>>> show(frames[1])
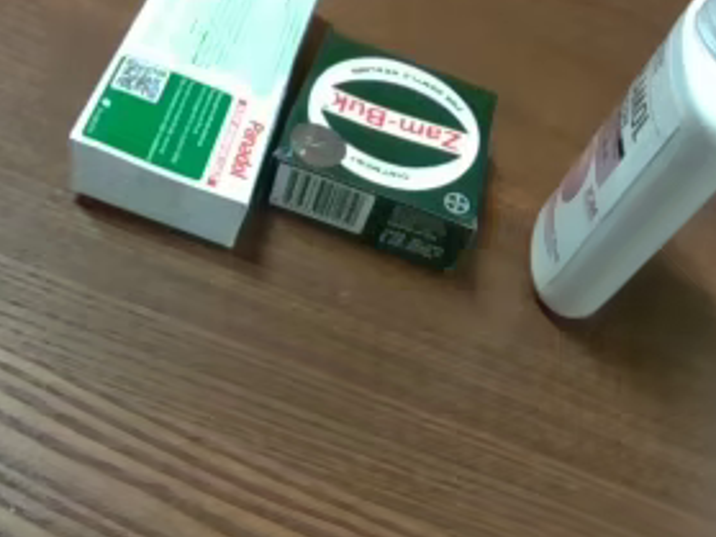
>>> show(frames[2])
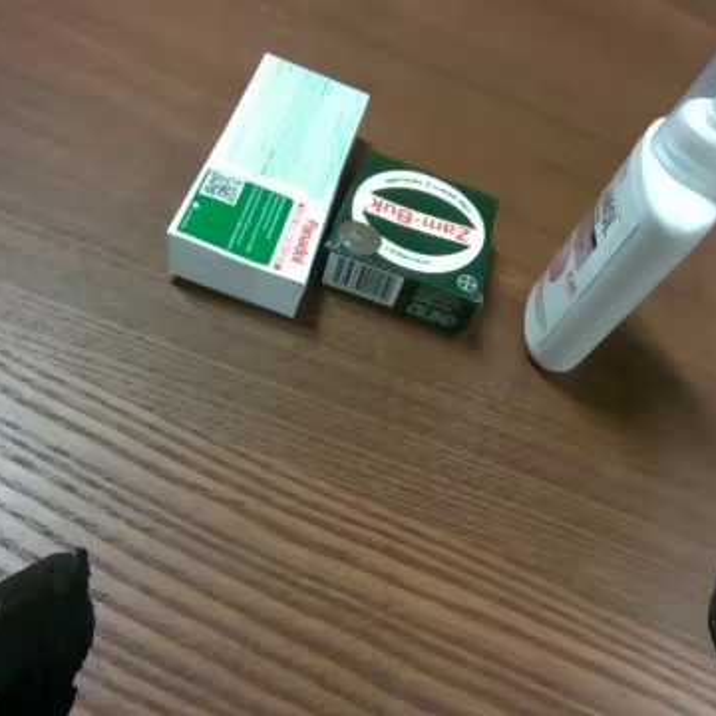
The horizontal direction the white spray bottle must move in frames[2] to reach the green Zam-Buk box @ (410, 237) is left.
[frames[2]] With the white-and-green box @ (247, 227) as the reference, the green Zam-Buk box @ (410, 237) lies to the right in the picture.
